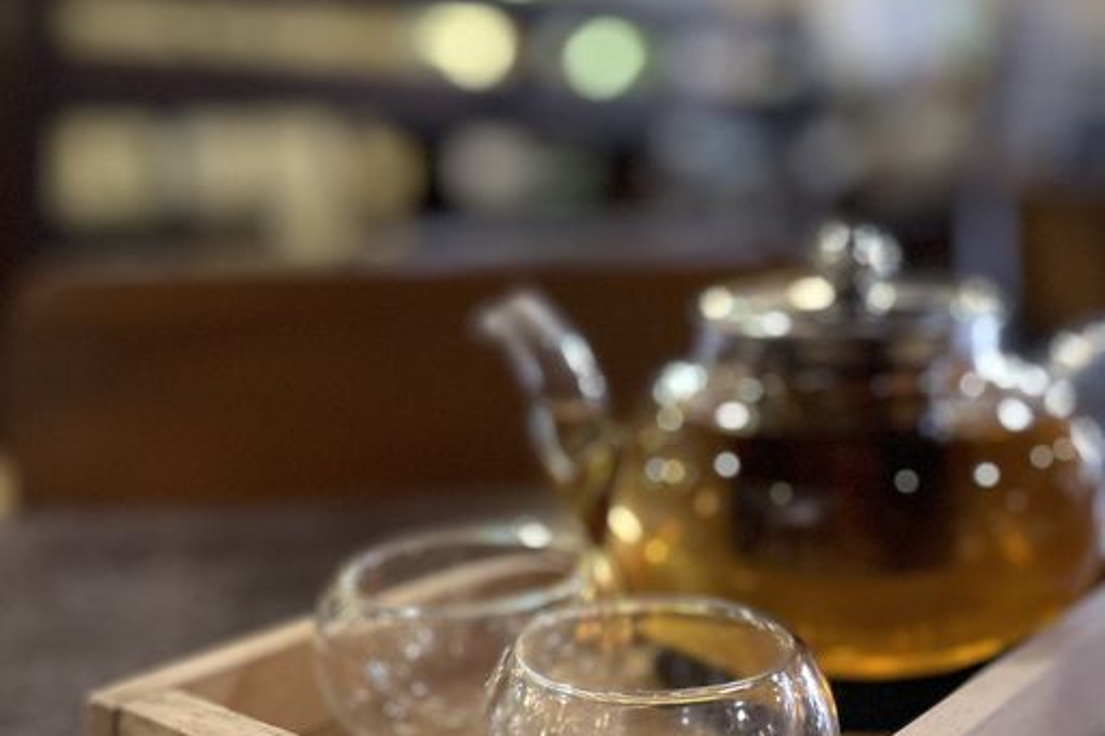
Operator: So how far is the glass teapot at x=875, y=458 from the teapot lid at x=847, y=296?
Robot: Around 4.7 centimeters
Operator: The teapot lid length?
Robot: Around 7.5 centimeters
